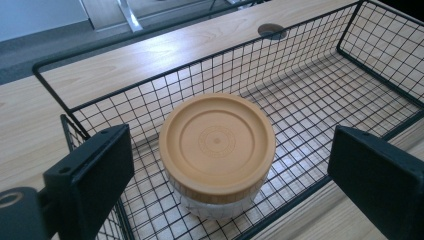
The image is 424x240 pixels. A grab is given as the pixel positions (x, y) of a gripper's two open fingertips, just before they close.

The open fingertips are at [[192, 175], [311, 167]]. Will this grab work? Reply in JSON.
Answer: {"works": false, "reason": "finger_hits_object"}

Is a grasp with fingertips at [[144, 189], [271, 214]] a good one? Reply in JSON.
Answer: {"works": false, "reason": "slips"}

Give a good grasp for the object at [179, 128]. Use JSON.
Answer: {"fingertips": [[159, 157], [273, 166]]}

